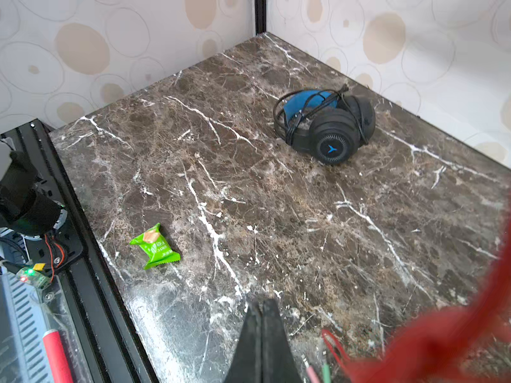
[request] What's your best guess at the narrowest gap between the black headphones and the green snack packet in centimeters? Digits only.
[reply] 27.8
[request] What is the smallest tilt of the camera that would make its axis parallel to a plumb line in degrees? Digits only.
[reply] 32
